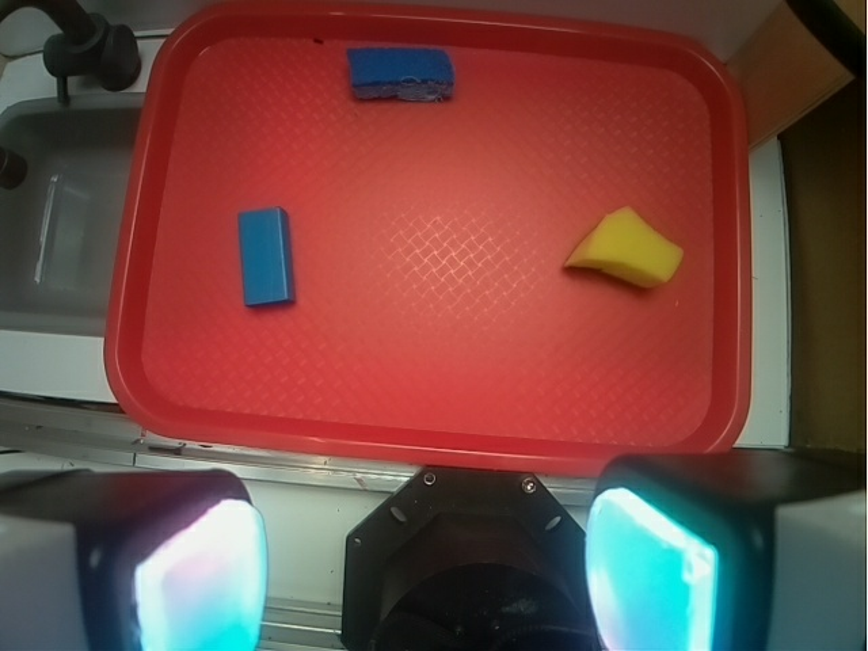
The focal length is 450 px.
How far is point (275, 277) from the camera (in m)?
0.28
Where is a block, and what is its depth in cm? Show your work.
Position in the image: (266, 257)
Edges: (262, 210), (269, 306)
Span in the image = sqrt((269 - 262)^2 + (306 - 210)^2) = 96 px
True span: about 6.3 cm
Depth = focal length * true span / span in the image = 450 * 6.3 / 96 = 29.5 cm
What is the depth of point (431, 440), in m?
0.28
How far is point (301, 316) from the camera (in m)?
0.29
